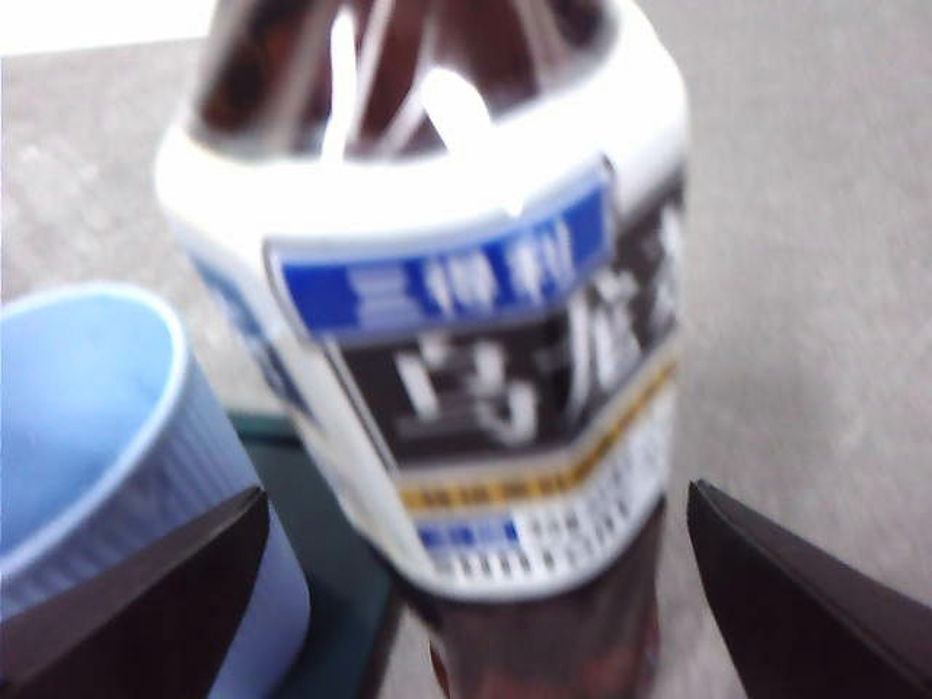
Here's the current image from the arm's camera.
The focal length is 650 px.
From the wrist camera, does the cup at (76, 382) show up left or right of the gripper? Left.
What left/right and up/down correction puts the bottle at (423, 195) dead ahead of the jaws? No need to be exact. Don't use digits. One centimetre left, six centimetres up.
How far must the jaws travel forward to reach the level of the cup at (76, 382)? No need to be exact. Don't use digits. Five centimetres.
